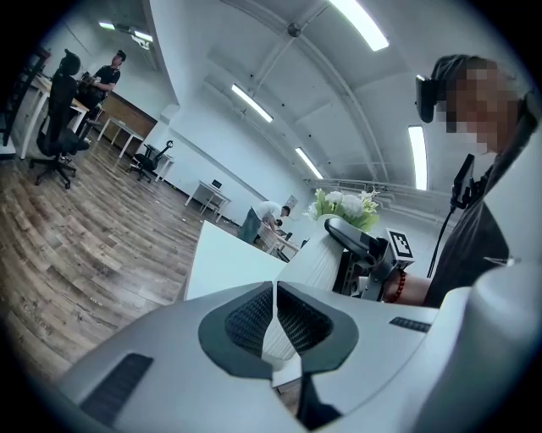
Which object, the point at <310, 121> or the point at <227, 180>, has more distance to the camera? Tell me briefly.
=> The point at <227, 180> is further away.
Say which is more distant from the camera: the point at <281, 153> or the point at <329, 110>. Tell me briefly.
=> That would be the point at <281, 153>.
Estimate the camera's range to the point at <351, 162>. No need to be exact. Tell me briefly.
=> It's roughly 313 centimeters from the lens.
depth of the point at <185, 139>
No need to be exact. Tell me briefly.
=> Its depth is about 312 centimeters.
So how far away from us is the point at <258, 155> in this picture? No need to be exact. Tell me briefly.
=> Estimated at 415 centimeters.
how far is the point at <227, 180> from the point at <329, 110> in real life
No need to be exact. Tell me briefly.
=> 348 centimeters
